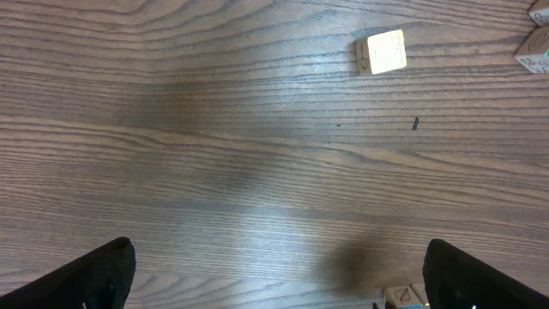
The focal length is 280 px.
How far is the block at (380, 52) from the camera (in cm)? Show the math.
Real size ~ 3.8 cm
Edges: (357, 57), (404, 48)
Size in the image = sqrt((404 - 357)**2 + (57 - 48)**2) = 48 px
Depth = focal length * real size / size in the image = 280 * 3.8 / 48 = 22.2 cm
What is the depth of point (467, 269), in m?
0.071
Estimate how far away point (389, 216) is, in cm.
30.1
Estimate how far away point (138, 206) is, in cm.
28.0
